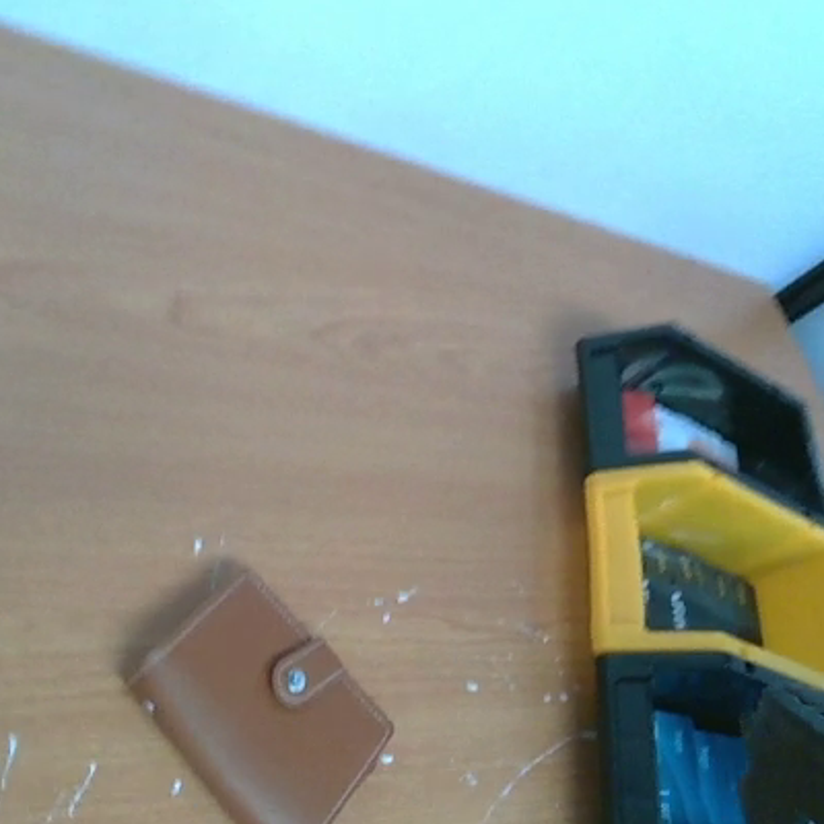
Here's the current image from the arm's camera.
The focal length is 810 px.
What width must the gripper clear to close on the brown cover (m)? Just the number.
0.104

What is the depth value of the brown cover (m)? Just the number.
0.341

